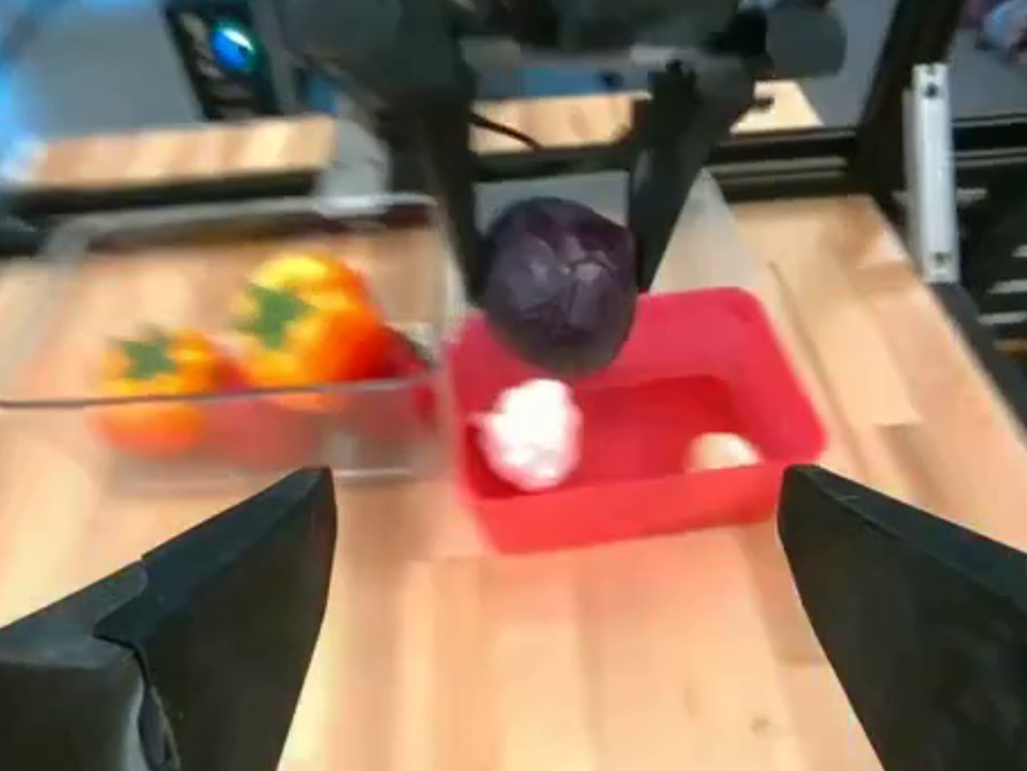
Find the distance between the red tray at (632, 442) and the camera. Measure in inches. About 17.5in
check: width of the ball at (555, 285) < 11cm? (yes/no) Yes
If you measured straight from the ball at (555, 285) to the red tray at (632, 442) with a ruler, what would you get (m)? About 0.220m
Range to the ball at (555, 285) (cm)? About 24.5cm
